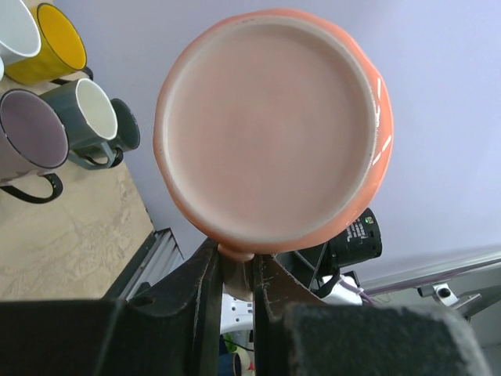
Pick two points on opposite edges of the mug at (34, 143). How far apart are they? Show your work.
Actual span ≈ 12.5 cm
Opposite edges: (34, 94), (34, 203)
Span in the image = 203 - 94 = 109 px
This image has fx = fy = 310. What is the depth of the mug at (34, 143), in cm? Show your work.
Depth = focal length · actual span / span in the image = 310 · 12.5 / 109 = 35.6 cm
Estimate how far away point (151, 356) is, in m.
0.048
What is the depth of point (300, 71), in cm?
9.3
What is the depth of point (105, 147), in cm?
42.7
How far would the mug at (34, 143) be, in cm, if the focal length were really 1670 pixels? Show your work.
Depth = focal length · actual span / span in the image = 1670 · 12.5 / 109 = 191.5 cm
